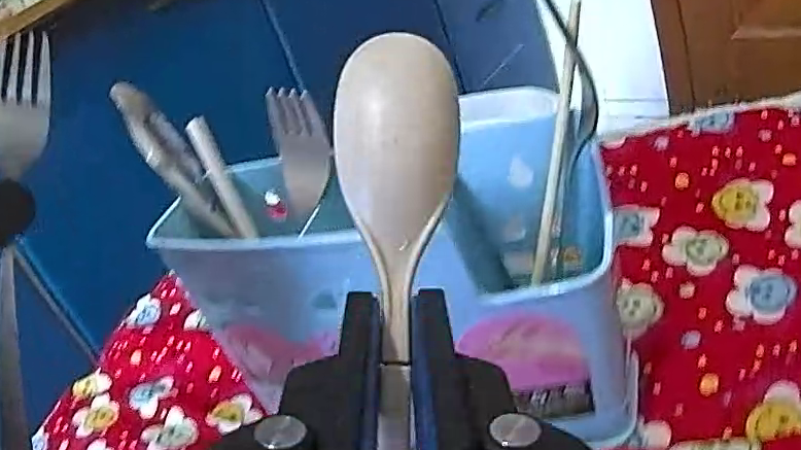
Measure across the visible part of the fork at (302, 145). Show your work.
Actual span ≈ 5.6 cm
Opposite edges: (290, 89), (316, 209)
Apparent span = √((316 − 290)² + (209 − 89)²) = 123 px
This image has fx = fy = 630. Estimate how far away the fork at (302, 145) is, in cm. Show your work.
Distance from the camera = focal length × actual span ÷ apparent span = 630 × 5.6 ÷ 123 = 28.7 cm
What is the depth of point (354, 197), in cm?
12.9
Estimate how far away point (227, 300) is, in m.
0.26
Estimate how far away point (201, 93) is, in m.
0.79
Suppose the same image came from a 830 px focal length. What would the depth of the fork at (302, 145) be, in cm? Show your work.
Distance from the camera = focal length × actual span ÷ apparent span = 830 × 5.6 ÷ 123 = 37.8 cm
